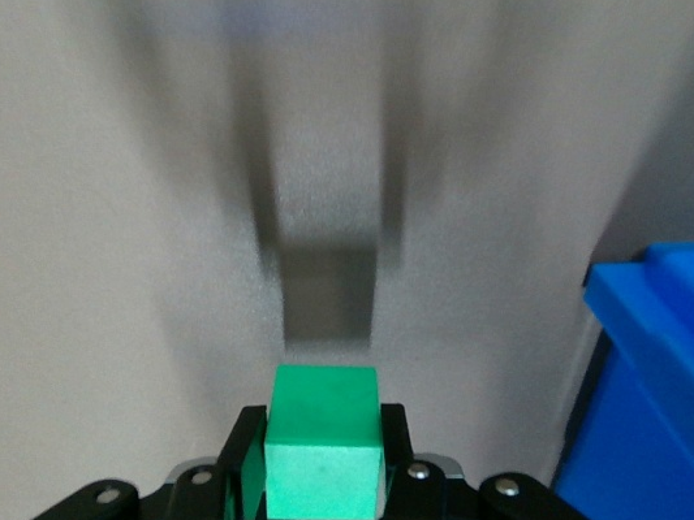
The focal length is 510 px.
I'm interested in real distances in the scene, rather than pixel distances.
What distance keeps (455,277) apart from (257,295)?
78 millimetres

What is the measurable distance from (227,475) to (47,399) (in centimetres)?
14.9

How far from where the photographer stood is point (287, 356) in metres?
0.218

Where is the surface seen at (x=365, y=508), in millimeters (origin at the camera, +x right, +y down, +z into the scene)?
(6, 75, 153)

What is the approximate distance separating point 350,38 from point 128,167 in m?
0.084

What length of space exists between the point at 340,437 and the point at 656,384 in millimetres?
104

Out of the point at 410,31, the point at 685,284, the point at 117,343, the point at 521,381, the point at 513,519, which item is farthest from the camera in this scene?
the point at 521,381

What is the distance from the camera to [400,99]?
15.8 cm

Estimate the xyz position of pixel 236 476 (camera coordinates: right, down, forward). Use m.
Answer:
(-0.027, 0.053, 0.123)

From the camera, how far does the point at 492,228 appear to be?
0.612 ft

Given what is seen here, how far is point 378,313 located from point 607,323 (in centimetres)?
8.7

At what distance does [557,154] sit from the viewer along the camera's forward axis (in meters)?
0.171

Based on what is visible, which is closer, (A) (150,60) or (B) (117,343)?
(A) (150,60)

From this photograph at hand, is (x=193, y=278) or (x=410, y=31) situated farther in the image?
(x=193, y=278)

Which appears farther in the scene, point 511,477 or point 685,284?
point 685,284

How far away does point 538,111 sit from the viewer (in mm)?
162

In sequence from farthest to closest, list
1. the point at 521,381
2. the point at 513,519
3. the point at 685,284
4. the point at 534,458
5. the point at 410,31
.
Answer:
the point at 534,458 > the point at 521,381 > the point at 685,284 > the point at 410,31 > the point at 513,519

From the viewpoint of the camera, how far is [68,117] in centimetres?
15.8

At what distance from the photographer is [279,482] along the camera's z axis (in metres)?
0.149

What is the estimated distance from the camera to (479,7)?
14.4cm

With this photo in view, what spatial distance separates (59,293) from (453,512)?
164 millimetres

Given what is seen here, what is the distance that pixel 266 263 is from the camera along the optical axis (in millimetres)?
191

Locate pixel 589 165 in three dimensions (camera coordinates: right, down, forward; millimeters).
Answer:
(85, -33, 174)
